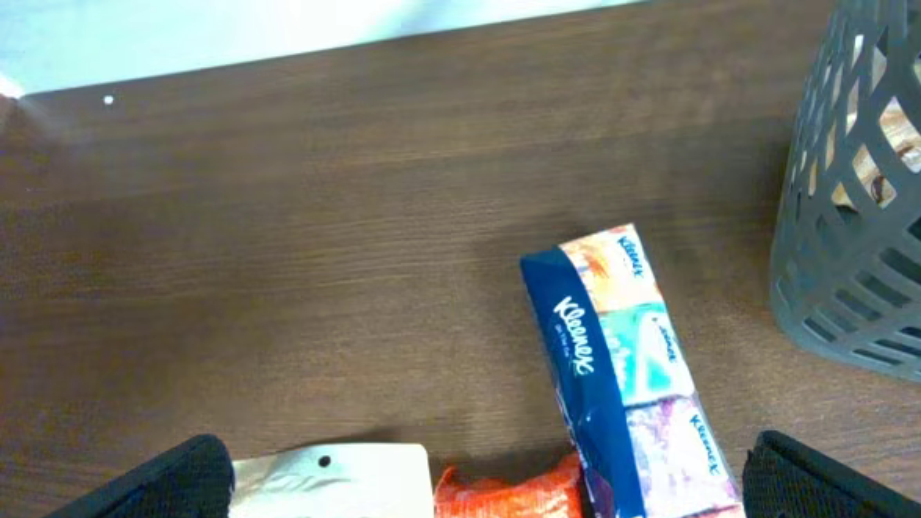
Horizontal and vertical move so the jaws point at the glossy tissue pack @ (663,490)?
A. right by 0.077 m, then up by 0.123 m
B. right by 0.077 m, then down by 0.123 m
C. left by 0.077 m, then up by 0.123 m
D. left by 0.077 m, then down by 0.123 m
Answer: B. right by 0.077 m, then down by 0.123 m
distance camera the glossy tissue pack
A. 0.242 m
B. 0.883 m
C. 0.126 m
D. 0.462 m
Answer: A. 0.242 m
